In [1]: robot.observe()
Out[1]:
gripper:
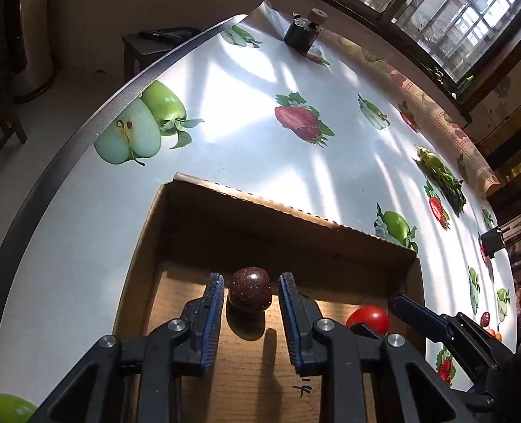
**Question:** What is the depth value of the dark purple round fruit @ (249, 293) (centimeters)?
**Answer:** Approximately 11.8cm.

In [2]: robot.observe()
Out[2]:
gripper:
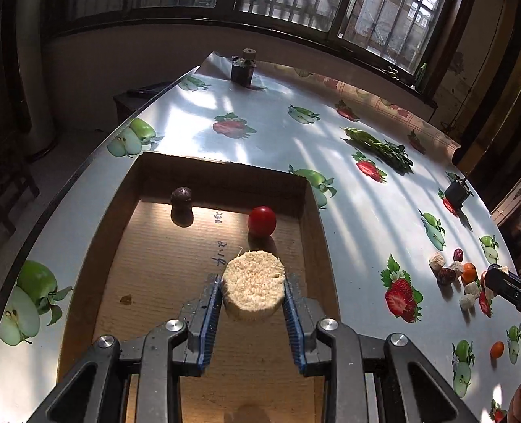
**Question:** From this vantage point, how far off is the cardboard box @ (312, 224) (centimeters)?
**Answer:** Approximately 24.7cm.

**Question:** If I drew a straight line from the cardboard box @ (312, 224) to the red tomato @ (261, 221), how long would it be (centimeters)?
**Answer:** Approximately 5.7cm.

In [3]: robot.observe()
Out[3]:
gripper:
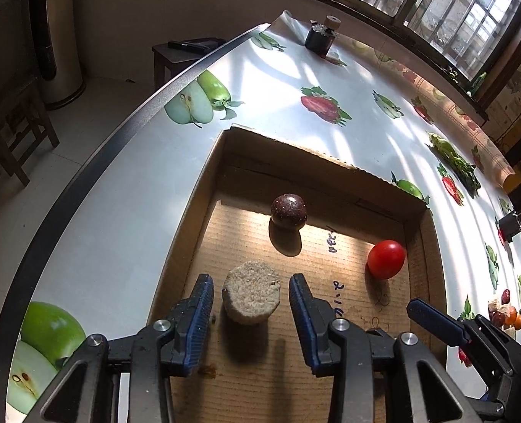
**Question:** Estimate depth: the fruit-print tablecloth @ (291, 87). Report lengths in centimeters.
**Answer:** Approximately 29.1cm.

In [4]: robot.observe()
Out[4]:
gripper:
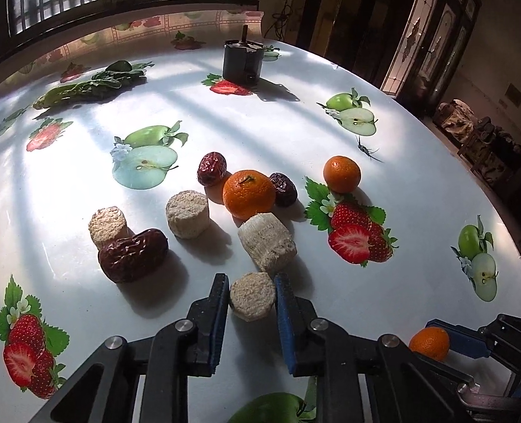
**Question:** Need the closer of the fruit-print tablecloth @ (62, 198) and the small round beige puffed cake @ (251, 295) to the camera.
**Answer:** The small round beige puffed cake.

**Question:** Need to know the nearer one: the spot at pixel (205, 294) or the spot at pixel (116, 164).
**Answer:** The spot at pixel (205, 294).

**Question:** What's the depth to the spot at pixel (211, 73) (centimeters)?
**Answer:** Approximately 31.8cm.

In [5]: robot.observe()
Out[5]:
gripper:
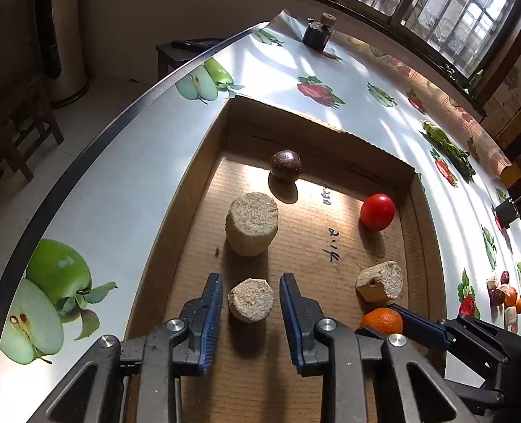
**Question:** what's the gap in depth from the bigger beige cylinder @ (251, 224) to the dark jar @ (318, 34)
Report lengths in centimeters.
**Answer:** Approximately 27.3cm.

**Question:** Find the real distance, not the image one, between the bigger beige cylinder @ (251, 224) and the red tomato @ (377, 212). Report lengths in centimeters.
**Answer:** Approximately 10.7cm.

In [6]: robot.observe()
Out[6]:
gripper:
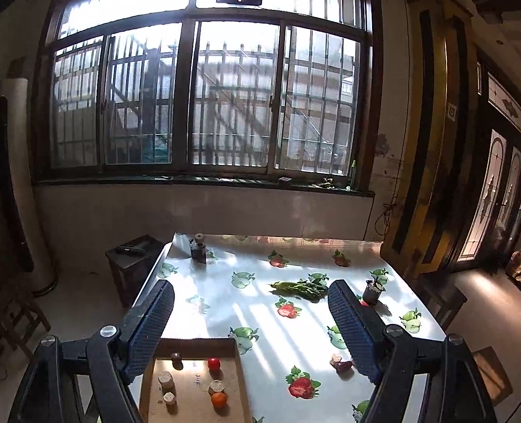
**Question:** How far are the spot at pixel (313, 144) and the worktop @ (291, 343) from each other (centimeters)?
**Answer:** Approximately 131.4cm.

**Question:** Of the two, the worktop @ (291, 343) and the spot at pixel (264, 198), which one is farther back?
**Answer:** The spot at pixel (264, 198).

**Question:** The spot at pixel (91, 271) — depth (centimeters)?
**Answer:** Approximately 158.9cm.

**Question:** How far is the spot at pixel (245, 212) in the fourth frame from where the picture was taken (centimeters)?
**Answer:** Approximately 15.1cm.

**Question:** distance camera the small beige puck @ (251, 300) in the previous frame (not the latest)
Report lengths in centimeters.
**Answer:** Approximately 11.4cm.

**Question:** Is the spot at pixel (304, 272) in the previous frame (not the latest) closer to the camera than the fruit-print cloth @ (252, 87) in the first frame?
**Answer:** Yes.

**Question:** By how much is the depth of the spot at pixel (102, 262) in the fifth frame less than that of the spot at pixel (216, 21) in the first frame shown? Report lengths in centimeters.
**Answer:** 71.4cm.

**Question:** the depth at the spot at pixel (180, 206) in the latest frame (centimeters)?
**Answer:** Approximately 146.0cm.

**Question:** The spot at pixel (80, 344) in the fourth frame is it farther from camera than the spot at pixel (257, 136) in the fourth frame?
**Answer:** No.

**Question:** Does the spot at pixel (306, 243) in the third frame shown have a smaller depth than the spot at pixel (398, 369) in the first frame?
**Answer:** No.

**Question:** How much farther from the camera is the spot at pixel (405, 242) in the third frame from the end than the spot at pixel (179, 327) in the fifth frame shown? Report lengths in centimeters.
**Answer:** 10.0cm.

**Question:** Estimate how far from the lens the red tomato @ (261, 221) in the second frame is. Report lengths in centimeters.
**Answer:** Approximately 22.9cm.

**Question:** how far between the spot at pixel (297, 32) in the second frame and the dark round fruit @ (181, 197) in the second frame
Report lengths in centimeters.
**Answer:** Approximately 128.6cm.

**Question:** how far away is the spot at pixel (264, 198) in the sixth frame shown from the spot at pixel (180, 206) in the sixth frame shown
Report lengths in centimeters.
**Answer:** Approximately 54.3cm.

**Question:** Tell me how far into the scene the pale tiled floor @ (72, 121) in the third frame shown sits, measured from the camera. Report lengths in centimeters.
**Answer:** Approximately 103.3cm.

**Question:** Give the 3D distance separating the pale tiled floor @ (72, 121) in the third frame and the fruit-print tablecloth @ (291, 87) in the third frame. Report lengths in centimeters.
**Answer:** Approximately 146.4cm.

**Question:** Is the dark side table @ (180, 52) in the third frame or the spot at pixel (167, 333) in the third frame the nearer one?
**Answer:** The spot at pixel (167, 333) in the third frame.

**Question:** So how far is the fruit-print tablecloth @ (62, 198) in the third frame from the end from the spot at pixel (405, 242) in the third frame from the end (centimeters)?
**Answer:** Approximately 29.7cm.

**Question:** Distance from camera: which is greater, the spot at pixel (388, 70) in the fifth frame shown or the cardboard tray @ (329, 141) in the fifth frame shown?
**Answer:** The spot at pixel (388, 70) in the fifth frame shown.

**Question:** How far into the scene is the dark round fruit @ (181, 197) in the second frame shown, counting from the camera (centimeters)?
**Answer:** Approximately 23.1cm.

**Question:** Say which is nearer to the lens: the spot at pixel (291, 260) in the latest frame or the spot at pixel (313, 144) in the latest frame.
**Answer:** The spot at pixel (291, 260) in the latest frame.

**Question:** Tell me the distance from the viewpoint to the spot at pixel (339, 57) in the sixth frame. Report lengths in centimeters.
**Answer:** Approximately 130.4cm.

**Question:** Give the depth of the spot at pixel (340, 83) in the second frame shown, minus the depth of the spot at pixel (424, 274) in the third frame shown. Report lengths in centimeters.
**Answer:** 40.5cm.

